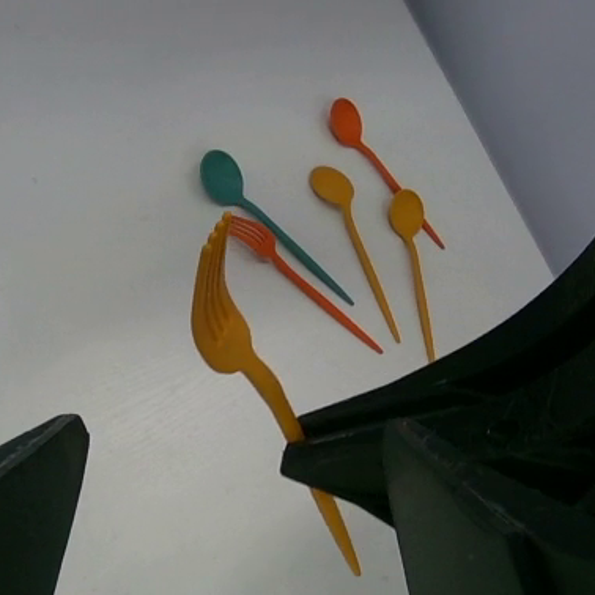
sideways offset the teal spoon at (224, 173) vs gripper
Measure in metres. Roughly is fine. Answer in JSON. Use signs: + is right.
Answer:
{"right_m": -0.02}
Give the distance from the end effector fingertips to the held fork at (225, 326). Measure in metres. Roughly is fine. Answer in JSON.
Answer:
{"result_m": 0.04}
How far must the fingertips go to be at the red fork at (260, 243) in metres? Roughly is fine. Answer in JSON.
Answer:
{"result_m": 0.37}
